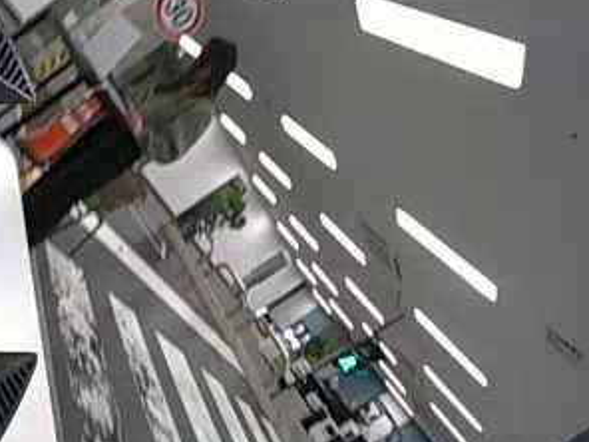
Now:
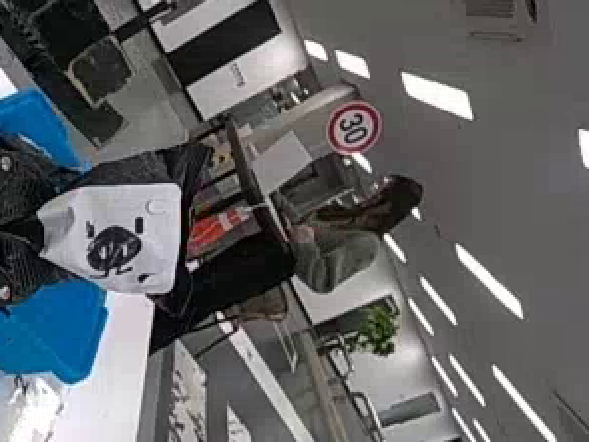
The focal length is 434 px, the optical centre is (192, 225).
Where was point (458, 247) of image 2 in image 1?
[285, 119]
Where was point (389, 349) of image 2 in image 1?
[241, 222]
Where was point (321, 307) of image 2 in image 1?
[179, 194]
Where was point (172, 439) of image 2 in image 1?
[63, 325]
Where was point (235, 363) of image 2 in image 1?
[108, 256]
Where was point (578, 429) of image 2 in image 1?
[376, 245]
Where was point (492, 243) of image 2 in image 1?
[309, 110]
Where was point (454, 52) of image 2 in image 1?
out of view
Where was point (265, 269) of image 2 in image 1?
[116, 151]
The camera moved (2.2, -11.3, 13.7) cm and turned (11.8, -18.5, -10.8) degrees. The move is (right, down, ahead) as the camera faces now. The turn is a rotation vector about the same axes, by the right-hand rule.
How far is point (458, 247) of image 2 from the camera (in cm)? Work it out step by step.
Same point in image 1: (285, 119)
Lens distortion: small
Corrected for the turn = (285, 119) rotated by (-11.8, 18.5, 10.8) degrees = (456, 238)
Disparity in y = 238 - 247 = -9 px, too small to triangulate
Depth: about 493.6 cm
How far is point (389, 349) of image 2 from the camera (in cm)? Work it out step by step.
Same point in image 1: (241, 222)
Lens distortion: small
Corrected for the turn = (241, 222) rotated by (-11.8, 18.5, 10.8) degrees = (387, 342)
Disparity in y = 342 - 349 = -7 px, too small to triangulate
Depth: about 747.9 cm
